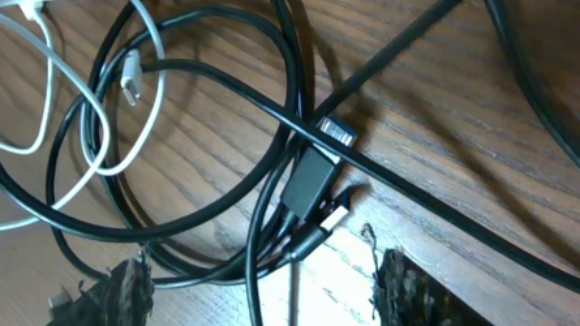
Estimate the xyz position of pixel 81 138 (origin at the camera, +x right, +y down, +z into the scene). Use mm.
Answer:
(-112, -13, 217)

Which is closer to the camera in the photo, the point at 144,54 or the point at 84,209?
the point at 144,54

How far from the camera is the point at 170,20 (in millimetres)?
185

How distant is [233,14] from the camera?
171mm

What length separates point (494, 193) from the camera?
14.6cm

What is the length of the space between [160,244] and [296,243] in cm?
8.2

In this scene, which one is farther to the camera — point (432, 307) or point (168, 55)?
point (168, 55)

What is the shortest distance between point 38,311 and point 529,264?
0.292 m

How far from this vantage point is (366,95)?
0.518ft

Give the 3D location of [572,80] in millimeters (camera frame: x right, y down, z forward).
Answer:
(83, -25, 131)

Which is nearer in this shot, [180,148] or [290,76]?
[290,76]

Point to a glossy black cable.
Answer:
[308,187]

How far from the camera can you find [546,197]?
139 millimetres

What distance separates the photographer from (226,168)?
191 mm

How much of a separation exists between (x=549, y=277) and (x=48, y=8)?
0.265m

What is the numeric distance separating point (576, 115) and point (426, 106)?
0.139ft

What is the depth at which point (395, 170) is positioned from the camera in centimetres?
15.8

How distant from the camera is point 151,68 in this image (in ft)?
0.631
